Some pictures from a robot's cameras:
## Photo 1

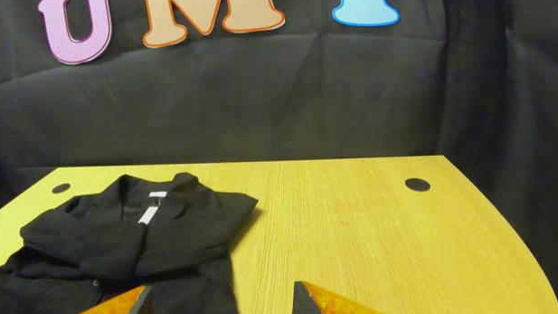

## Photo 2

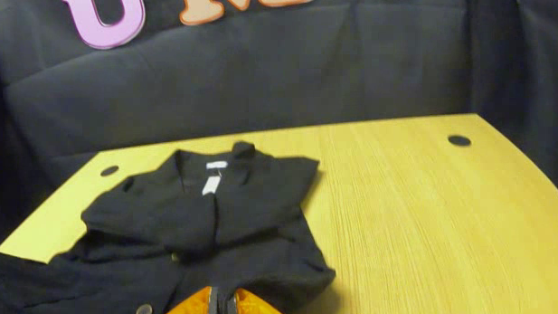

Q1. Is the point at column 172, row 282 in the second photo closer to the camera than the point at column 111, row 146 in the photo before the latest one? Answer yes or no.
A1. yes

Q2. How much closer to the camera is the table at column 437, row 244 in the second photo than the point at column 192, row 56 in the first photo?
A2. 0.362 m

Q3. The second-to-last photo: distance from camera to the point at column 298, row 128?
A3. 0.741 m

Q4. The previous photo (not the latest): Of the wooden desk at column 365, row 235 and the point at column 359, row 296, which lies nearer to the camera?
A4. the point at column 359, row 296

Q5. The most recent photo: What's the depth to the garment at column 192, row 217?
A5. 0.393 m

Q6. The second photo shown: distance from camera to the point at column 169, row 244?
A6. 0.343 m

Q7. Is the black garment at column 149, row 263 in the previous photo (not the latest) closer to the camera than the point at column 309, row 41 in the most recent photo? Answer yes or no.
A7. yes

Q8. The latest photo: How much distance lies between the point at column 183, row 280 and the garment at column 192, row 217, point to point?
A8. 0.108 m

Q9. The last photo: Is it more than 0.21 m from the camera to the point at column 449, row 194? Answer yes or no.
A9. yes

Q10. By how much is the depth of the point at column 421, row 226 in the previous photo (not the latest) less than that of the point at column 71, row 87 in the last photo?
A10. 0.378 m

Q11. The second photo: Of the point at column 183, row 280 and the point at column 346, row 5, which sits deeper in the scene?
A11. the point at column 346, row 5

